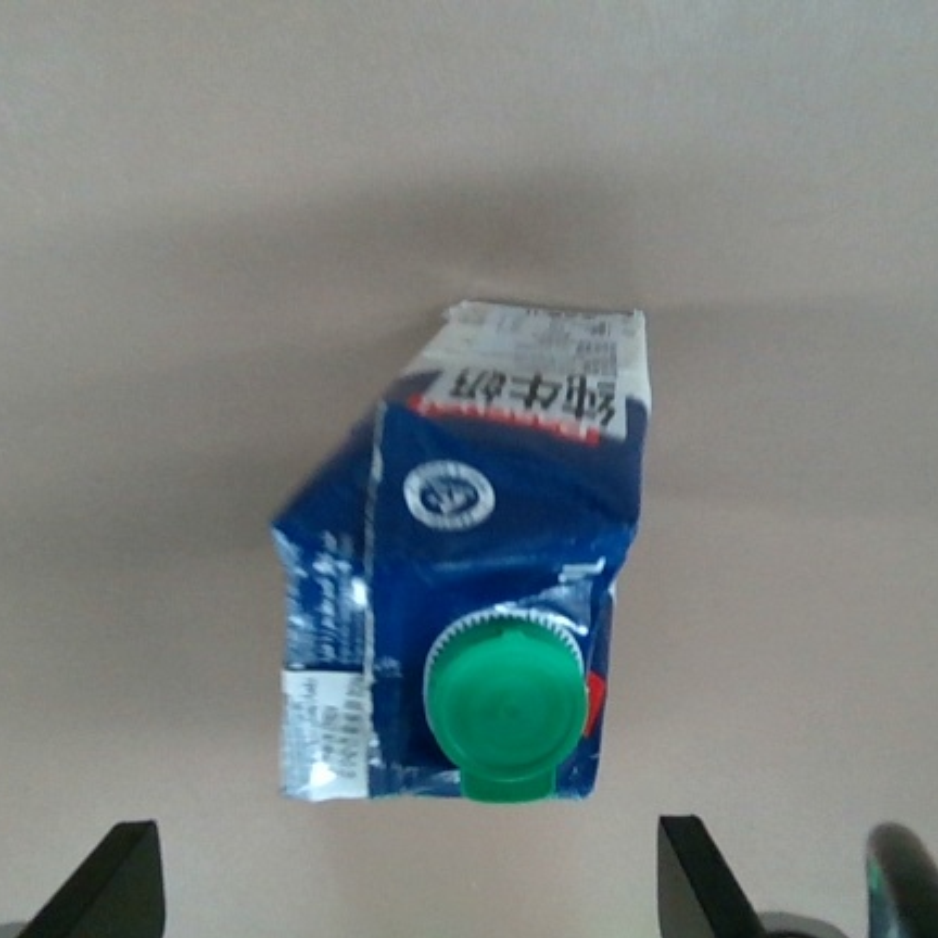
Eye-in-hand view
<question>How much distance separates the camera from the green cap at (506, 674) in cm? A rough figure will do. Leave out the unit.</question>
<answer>16</answer>
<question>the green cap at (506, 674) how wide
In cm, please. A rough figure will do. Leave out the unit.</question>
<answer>3</answer>
